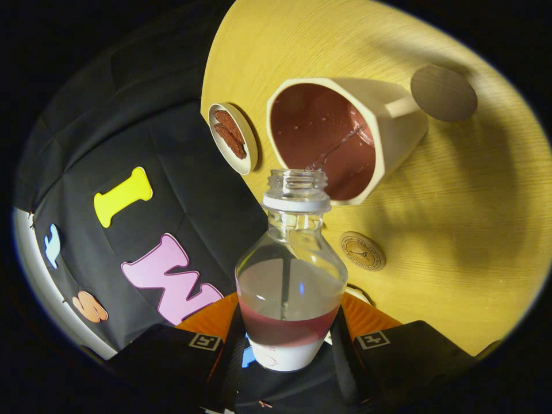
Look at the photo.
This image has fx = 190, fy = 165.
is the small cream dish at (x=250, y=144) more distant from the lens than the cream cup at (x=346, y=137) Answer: yes
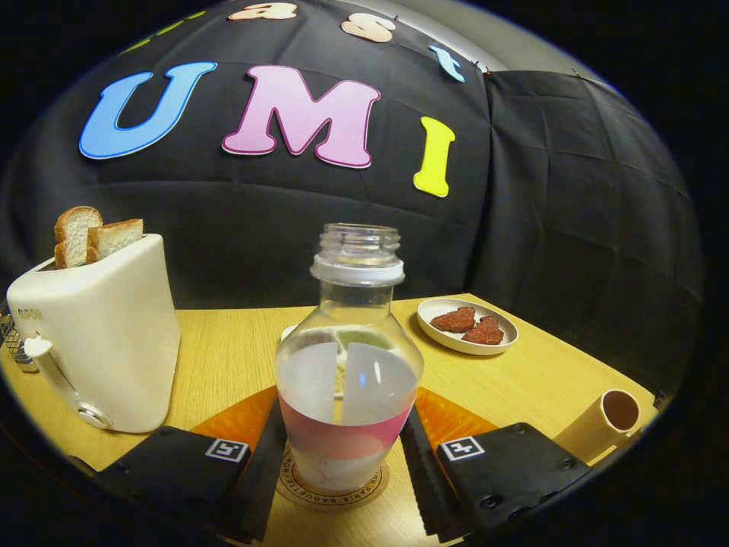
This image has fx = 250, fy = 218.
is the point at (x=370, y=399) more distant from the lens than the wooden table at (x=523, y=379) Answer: no
